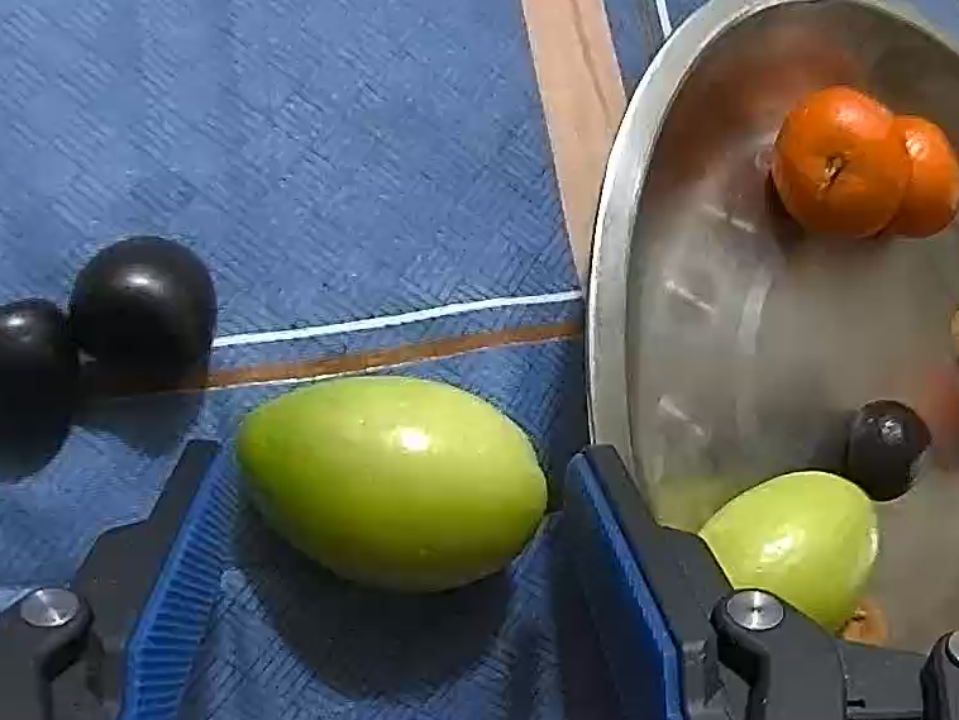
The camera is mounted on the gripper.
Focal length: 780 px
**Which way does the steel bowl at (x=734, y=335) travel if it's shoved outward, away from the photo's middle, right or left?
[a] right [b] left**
a

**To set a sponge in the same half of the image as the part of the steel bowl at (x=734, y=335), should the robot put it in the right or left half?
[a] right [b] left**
a

